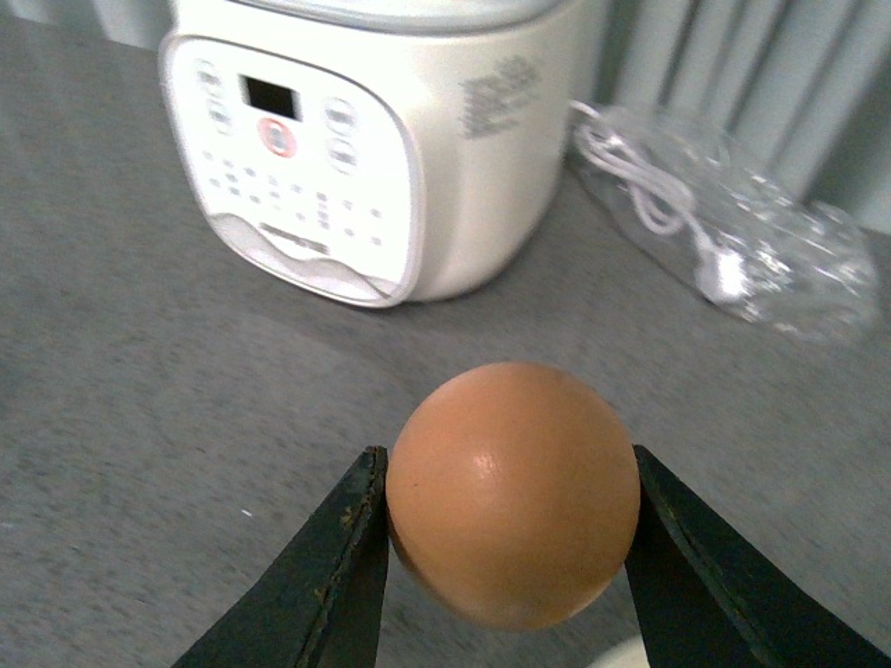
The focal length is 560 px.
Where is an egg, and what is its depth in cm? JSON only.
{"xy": [515, 483], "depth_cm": 7.6}
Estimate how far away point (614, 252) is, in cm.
40.4
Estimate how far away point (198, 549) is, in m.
0.241
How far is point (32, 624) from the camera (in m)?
0.218
